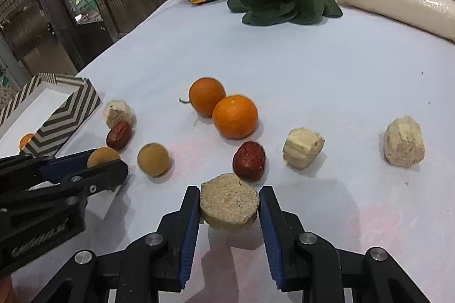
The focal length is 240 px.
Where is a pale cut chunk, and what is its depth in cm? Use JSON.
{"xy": [229, 204], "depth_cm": 11.2}
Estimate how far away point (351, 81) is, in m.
0.199
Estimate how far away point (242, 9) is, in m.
0.347
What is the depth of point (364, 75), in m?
0.202
